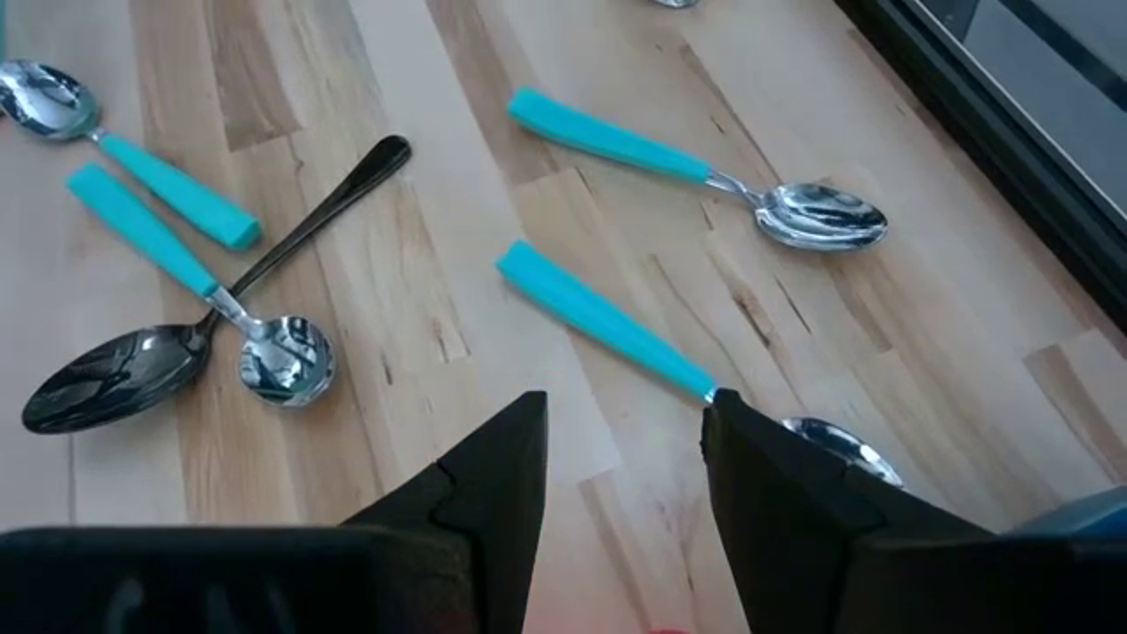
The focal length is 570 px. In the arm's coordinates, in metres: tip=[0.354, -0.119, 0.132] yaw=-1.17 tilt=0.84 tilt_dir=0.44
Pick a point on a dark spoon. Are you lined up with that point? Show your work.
Dark spoon: at (134, 370)
Going straight down, the gripper lands at: (611, 520)
Gap right in the image: about -0.197 m
Gap up in the image: about 0.054 m
Image right, in the arm's axes = (cos(yaw), sin(yaw)) = (cos(-1.17), sin(-1.17)) = (0.390, -0.921)
Image up, in the arm's axes = (-sin(yaw), cos(yaw)) = (0.921, 0.390)
Move = gap right * image right + gap up * image up = -0.197 * (0.390, -0.921) + 0.054 * (0.921, 0.390) = (-0.027, 0.202) m
Goal = tip + move = (0.354, -0.119) + (-0.027, 0.202) = (0.327, 0.083) m
Length of the move = sqrt((-0.027)^2 + 0.202^2) = 0.204 m
Lined up (within 0.02 m)? 0.204 >= 0.02, so no
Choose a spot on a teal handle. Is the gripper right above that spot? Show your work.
Teal handle: at (560, 124)
Going straight down, the gripper lands at: (611, 520)
Gap right in the image: about -0.022 m
Gap up in the image: about 0.192 m
Image right, in the arm's axes = (cos(yaw), sin(yaw)) = (cos(-1.17), sin(-1.17)) = (0.390, -0.921)
Image up, in the arm's axes = (-sin(yaw), cos(yaw)) = (0.921, 0.390)
Move = gap right * image right + gap up * image up = -0.022 * (0.390, -0.921) + 0.192 * (0.921, 0.390) = (0.168, 0.095) m
Goal = tip + move = (0.354, -0.119) + (0.168, 0.095) = (0.522, -0.024) m
Length of the move = sqrt(0.168^2 + 0.095^2) = 0.193 m
Lined up (within 0.02 m)? 0.193 >= 0.02, so no
